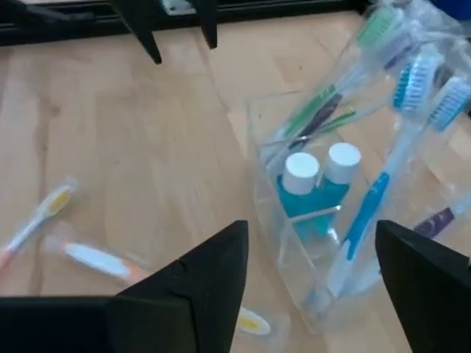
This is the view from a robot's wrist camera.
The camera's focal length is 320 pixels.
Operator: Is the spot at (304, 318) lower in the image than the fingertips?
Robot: Yes.
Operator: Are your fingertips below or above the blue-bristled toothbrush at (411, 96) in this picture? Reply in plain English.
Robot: The fingertips appear below the blue-bristled toothbrush at (411, 96) in the picture.
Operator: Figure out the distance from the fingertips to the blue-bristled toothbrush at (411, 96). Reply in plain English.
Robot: The blue-bristled toothbrush at (411, 96) is 0.102 m away.
